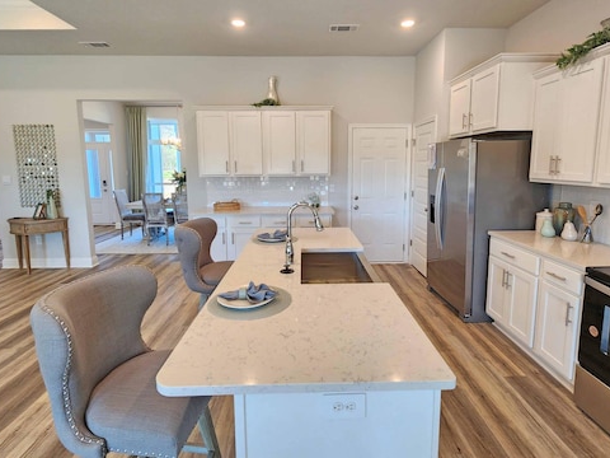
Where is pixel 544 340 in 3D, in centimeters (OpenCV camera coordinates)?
(164, 76, 264)

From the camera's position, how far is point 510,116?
3.33m

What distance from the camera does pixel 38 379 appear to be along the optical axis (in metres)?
2.71

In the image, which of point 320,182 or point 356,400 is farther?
point 320,182

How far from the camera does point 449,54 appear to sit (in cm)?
427

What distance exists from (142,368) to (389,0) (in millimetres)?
3537

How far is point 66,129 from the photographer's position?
5364 mm

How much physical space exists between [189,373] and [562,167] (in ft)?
9.80

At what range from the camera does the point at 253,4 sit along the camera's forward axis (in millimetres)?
3558

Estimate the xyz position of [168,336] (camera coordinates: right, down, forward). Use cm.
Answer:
(-119, 93, 338)

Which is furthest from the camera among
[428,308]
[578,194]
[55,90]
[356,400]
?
[55,90]

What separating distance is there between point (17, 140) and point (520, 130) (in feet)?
20.3

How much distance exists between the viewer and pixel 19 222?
522 cm

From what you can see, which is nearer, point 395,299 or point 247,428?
point 247,428

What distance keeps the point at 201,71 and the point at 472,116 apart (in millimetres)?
3554

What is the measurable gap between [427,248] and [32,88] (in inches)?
220

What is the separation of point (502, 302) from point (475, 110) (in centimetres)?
180

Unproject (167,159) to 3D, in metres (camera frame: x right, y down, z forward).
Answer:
(-3.56, -1.79, 10.04)

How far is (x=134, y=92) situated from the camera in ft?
17.4

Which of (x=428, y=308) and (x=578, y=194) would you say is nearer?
(x=578, y=194)

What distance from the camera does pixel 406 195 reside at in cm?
552

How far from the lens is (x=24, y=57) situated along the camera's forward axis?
5.17m

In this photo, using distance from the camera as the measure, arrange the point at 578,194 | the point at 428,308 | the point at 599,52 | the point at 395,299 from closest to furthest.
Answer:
the point at 395,299, the point at 599,52, the point at 578,194, the point at 428,308
